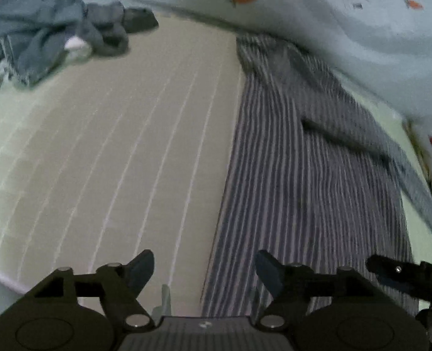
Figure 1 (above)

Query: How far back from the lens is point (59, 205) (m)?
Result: 0.181
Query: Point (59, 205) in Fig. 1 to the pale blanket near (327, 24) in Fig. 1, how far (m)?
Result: 0.639
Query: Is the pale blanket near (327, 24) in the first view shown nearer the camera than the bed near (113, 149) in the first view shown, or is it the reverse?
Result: bed
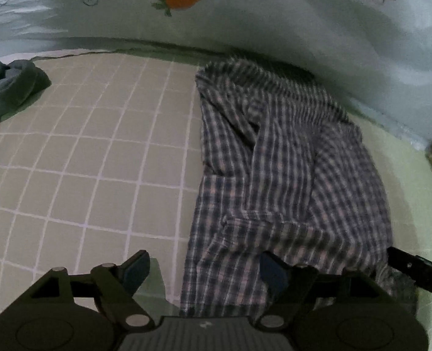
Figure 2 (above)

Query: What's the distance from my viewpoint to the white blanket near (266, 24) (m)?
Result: 0.246
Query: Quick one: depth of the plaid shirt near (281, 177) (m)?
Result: 0.186
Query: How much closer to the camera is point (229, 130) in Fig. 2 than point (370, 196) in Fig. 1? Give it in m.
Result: 0.097
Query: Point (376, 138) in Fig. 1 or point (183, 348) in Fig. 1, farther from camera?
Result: point (376, 138) in Fig. 1
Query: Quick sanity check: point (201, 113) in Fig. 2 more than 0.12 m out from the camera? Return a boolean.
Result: true
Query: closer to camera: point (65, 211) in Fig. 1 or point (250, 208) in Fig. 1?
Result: point (65, 211) in Fig. 1
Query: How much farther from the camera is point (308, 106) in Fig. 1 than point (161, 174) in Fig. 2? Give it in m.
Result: 0.132
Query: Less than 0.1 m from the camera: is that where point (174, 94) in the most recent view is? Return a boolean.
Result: false
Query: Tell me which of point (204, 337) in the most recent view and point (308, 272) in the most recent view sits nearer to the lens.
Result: point (204, 337) in the most recent view
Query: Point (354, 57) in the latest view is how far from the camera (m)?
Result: 0.266
